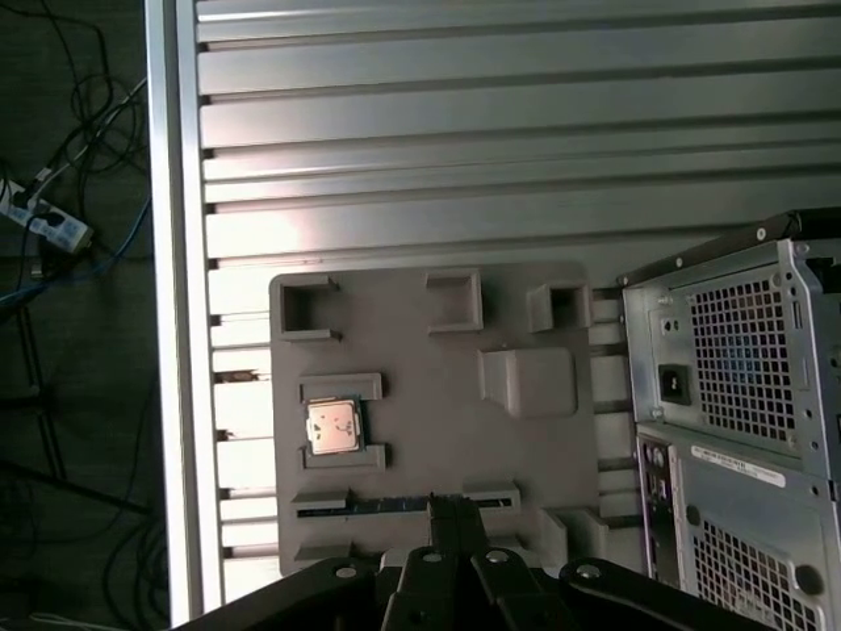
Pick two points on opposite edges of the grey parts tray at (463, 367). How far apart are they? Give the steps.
Actual size: about 21.6 cm
Edge pixels: (275, 423), (591, 409)
Apparent size = sqrt((591 - 275)^2 + (423 - 409)^2) = 316 px
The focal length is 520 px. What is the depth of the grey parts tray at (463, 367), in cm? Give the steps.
Depth = focal length * actual size / apparent size = 520 * 21.6 / 316 = 35.5 cm
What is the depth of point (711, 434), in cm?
28.7
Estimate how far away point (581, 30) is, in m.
0.377
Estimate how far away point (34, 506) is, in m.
1.167
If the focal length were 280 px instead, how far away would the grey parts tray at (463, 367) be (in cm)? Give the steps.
Depth = focal length * actual size / apparent size = 280 * 21.6 / 316 = 19.1 cm
